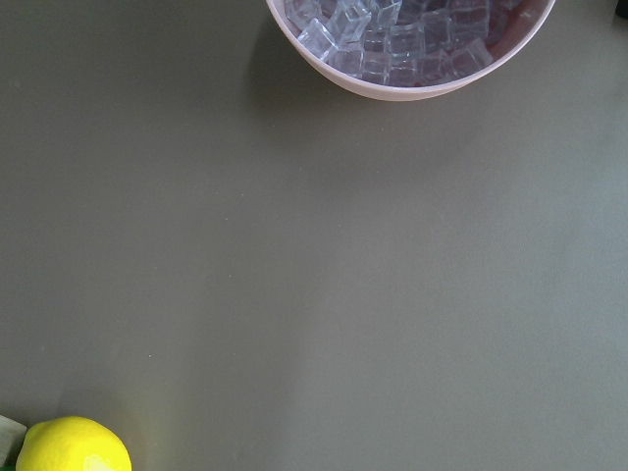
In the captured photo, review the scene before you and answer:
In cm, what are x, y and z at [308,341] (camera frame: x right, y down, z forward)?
(-0.6, 9.0, 38.0)

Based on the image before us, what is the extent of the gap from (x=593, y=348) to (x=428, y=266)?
0.15 m

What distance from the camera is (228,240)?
38.5 centimetres

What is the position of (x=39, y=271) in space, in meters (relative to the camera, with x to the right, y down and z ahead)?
(-0.237, 0.032, 0.390)

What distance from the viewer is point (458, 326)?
375 millimetres

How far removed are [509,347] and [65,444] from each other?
353 mm

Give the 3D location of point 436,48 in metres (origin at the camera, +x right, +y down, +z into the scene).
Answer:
(0.089, -0.137, 0.335)

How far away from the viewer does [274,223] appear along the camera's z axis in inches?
15.13

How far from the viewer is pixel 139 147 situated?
391 mm

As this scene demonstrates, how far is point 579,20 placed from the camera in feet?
1.25

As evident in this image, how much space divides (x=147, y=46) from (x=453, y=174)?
0.936ft

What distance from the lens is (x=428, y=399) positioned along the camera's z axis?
0.37 metres

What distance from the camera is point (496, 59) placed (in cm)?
30.7

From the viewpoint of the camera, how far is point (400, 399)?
375 mm

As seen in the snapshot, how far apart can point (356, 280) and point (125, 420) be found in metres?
0.23

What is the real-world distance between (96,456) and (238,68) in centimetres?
33.0

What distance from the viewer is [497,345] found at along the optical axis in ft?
1.22

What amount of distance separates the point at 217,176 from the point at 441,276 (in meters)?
0.21
